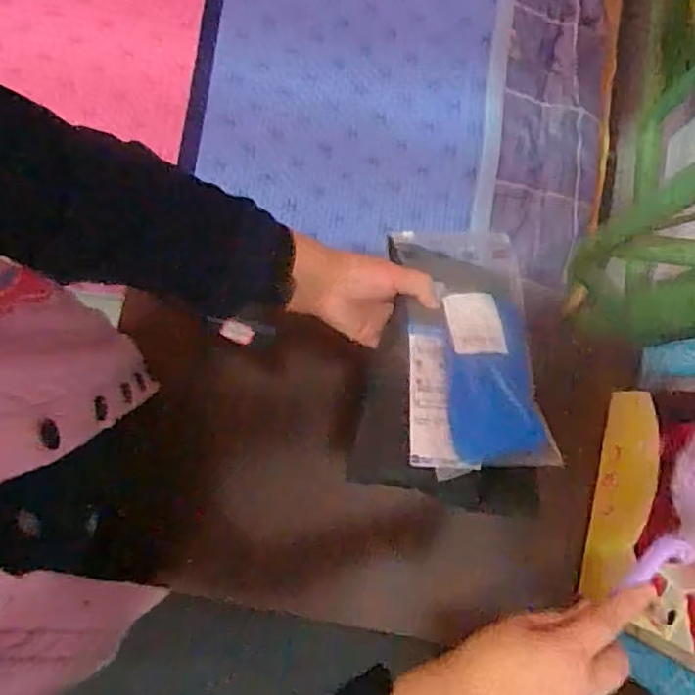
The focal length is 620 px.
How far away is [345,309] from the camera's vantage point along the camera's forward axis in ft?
1.900

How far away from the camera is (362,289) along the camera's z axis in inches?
22.52

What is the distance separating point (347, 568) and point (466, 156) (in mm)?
625

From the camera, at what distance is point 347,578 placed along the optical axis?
799 millimetres

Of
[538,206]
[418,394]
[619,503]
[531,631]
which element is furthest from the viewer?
[538,206]

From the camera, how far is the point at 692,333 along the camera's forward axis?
724 millimetres

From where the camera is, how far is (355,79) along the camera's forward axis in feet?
3.276

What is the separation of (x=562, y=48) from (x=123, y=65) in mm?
705

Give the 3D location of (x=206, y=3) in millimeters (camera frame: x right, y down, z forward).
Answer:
(-232, -564, 1023)

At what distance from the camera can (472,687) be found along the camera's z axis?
42.0cm

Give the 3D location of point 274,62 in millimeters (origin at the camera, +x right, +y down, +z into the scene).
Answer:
(-117, -459, 1004)

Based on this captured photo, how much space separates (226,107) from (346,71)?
202 mm

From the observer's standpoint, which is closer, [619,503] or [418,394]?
[418,394]

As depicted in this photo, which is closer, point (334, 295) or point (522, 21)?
point (334, 295)

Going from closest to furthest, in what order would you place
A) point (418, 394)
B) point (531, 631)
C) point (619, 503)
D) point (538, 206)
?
point (531, 631) → point (418, 394) → point (619, 503) → point (538, 206)

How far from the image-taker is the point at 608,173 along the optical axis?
3.393 feet

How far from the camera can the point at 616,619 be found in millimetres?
443

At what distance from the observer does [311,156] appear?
977mm

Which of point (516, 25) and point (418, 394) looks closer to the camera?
point (418, 394)

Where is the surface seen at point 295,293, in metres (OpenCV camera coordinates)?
(-0.047, -0.048, 0.554)

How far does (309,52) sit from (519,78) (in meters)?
0.340

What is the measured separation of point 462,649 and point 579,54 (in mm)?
950

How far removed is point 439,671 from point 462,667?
0.017 m
